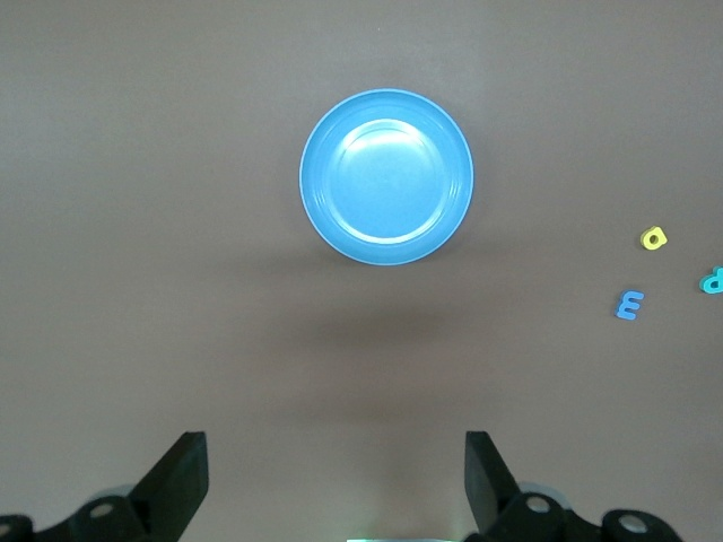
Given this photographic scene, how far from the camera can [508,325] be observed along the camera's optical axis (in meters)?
0.56

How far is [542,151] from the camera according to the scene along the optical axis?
506 mm

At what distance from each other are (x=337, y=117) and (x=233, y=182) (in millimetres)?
147

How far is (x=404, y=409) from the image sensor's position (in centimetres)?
59.5

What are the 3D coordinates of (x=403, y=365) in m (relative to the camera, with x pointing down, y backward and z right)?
(0.118, -0.578, 0.051)

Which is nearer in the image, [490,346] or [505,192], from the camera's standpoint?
[505,192]

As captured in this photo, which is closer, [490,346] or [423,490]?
[490,346]

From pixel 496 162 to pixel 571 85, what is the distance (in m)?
0.11

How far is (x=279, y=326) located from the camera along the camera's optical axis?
0.57 meters

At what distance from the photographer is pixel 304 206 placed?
0.53 metres

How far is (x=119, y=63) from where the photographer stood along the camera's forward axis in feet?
1.62

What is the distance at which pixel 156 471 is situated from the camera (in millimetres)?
123

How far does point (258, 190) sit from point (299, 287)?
130mm

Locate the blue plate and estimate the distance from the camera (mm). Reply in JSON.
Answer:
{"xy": [386, 176], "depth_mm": 514}

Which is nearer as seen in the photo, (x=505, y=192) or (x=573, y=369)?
(x=505, y=192)

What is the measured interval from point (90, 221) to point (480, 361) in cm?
52.7

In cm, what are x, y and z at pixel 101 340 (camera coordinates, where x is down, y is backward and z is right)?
(8.7, -58.3, -35.4)

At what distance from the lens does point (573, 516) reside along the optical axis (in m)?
0.11
